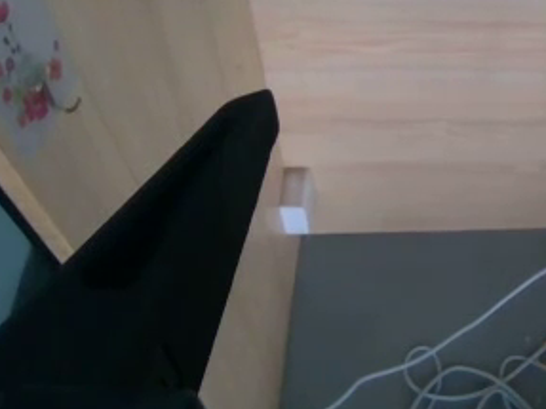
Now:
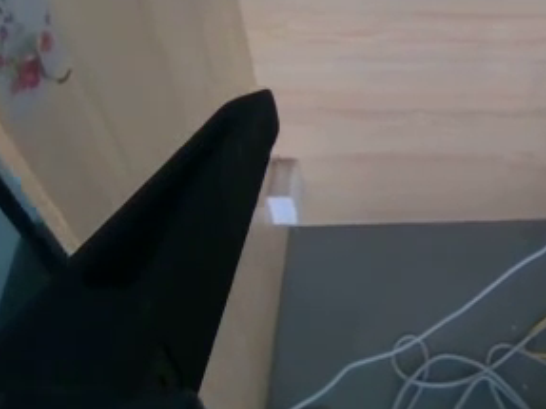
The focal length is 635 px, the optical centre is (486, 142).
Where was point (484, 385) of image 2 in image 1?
[497, 398]
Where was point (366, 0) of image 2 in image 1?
[380, 11]
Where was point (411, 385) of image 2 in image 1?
[424, 398]
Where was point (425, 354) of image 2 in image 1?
[437, 366]
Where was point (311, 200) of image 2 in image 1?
[323, 209]
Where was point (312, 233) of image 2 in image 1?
[325, 241]
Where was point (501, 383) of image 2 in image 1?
[514, 396]
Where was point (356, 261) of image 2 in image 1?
[368, 271]
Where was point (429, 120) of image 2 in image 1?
[442, 130]
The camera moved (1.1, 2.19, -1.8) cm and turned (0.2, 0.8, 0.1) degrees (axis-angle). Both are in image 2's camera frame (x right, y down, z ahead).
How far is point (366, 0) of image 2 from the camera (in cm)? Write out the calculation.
Same point in image 1: (380, 11)
Lens distortion: small
Corrected for the turn = (380, 11) rotated by (-0.2, -0.8, -0.1) degrees = (371, 13)
Disparity in y = 13 - 0 = 13 px
Pixels from centre = 13 - 142 = -129 px
Depth = (focal length · move down - pixels from centre · move ahead) / disparity = (635 · 2.19 - (-129) · (-1.8)) / 13 = (1390.65 - 232.2) / 13 = 1158.45 / 13 = 89.1 cm
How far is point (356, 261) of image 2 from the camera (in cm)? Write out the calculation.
Same point in image 1: (368, 271)
Lens distortion: small
Corrected for the turn = (368, 271) rotated by (-0.2, -0.8, -0.1) degrees = (359, 274)
Disparity in y = 274 - 261 = 13 px
Pixels from centre = 274 - 142 = 132 px
Depth = (focal length · move down - pixels from centre · move ahead) / disparity = (635 · 2.19 - 132 · (-1.8)) / 13 = (1390.65 - (-237.6)) / 13 = 1628.25 / 13 = 125.2 cm
